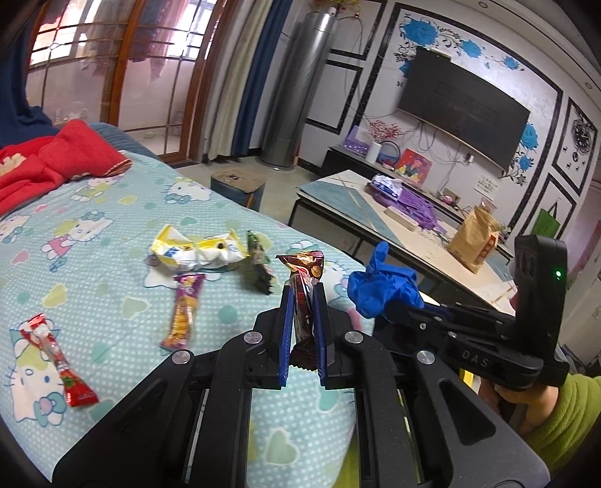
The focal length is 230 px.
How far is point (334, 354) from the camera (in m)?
0.07
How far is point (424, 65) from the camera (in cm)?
146.9
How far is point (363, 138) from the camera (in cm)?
209.7
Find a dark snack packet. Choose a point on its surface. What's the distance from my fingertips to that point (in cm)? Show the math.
Where the fingertips would meet: at (299, 299), depth ~ 13.1 cm
Dark snack packet: at (259, 259), depth ~ 23.7 cm
Ahead = object depth - fingertip depth = 23.7 - 13.1 = 10.6 cm
Right of the fingertips ~ -4.2 cm
Down from the fingertips ~ -1.3 cm
Total distance = sqrt(ahead**2 + right**2 + down**2) = sqrt(10.6**2 + (-4.2)**2 + (-1.3)**2) = 11.5 cm
